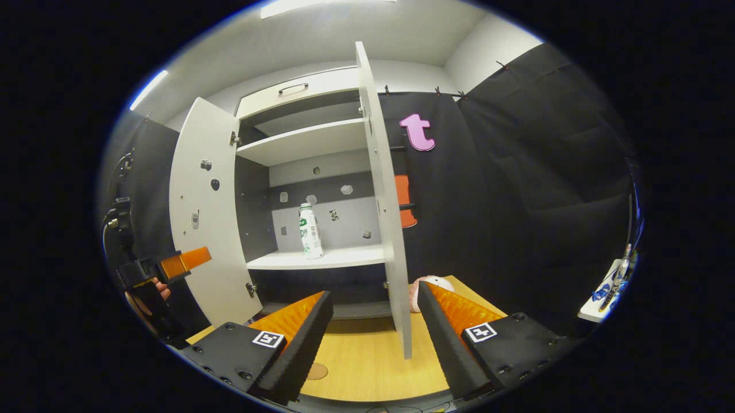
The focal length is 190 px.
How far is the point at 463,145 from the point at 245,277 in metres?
1.399

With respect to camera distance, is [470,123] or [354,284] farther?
[470,123]

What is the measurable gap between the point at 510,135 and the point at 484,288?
115.2 cm

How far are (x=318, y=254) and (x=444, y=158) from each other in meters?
0.938

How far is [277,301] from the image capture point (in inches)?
23.81

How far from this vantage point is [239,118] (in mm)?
476

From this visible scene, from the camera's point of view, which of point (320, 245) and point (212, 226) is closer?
point (212, 226)

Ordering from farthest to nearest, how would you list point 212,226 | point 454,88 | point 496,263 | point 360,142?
point 454,88 > point 496,263 > point 360,142 > point 212,226

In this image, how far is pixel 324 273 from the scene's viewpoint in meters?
0.862

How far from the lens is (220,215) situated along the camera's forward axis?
41.6cm

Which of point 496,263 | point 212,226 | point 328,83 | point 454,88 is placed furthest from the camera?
point 454,88

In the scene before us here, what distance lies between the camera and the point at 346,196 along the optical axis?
811 mm

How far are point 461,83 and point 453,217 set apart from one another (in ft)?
7.084

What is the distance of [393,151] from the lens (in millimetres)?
1024

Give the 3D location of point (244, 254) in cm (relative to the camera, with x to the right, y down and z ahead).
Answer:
(-42.8, 16.9, 50.7)

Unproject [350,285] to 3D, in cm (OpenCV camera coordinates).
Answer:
(-9.0, 41.7, 82.6)

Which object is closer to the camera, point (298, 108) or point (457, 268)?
point (298, 108)

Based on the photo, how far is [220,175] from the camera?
42.1cm

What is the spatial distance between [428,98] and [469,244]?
1.202 m

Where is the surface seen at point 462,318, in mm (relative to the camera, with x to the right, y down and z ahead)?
(56, 72, 81)

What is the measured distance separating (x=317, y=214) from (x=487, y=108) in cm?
130.8

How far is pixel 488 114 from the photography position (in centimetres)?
86.1

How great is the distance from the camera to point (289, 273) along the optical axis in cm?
84.7
